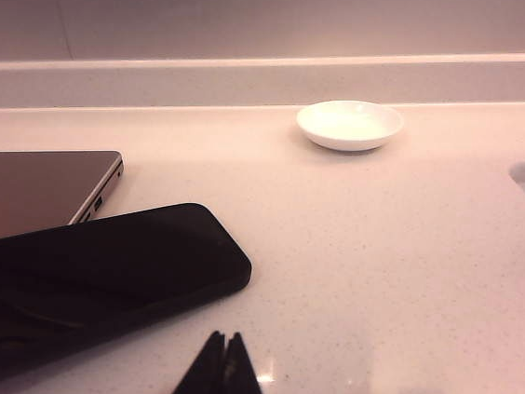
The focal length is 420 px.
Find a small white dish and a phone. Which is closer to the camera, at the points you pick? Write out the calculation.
Small white dish: at (351, 125), depth ≈ 43.5 cm
Phone: at (96, 265), depth ≈ 22.9 cm
Compare the depths: 22.9 < 43.5
Closer: phone
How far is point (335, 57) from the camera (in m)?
0.49
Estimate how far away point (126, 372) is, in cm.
19.8
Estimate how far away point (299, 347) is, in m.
0.21
